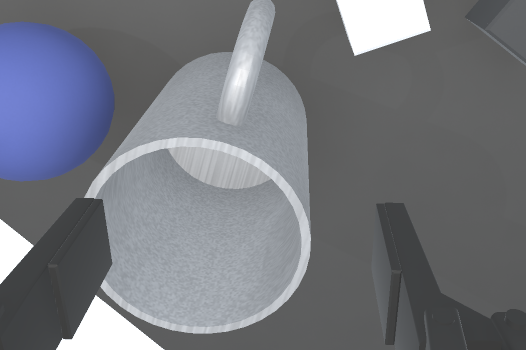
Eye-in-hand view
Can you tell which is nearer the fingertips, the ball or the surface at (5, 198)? the ball
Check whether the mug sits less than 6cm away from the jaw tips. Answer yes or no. no
